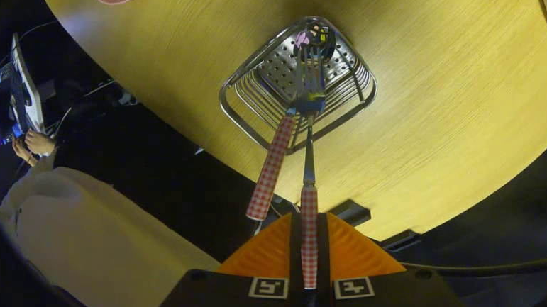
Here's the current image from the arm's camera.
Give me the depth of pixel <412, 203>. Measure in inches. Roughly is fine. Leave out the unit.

12

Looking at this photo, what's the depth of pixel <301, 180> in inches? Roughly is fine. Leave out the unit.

13

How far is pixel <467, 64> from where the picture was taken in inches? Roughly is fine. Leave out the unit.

6

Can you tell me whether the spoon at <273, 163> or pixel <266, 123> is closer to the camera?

spoon at <273, 163>

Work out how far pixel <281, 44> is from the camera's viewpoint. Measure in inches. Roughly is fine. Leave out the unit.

8

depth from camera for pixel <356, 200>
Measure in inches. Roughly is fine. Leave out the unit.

13

